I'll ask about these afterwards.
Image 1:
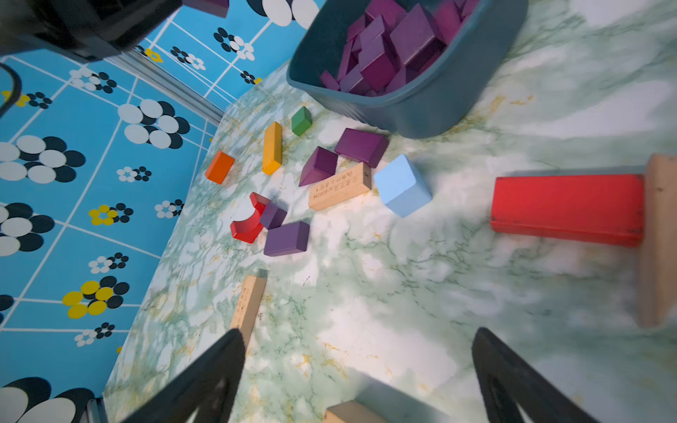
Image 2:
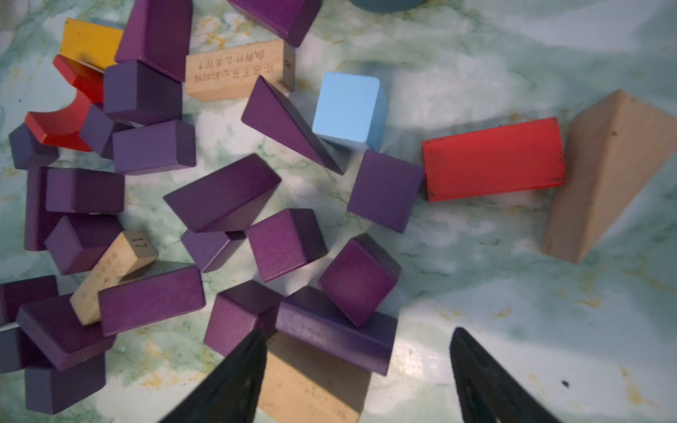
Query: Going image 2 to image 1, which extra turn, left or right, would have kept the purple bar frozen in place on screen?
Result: Right
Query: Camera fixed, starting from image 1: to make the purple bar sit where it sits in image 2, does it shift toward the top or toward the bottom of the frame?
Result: Toward the bottom
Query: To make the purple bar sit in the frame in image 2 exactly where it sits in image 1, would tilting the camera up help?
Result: No
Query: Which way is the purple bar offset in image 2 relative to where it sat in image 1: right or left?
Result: Left
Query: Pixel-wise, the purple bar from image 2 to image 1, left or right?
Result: Right
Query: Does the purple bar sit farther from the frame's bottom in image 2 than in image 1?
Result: No
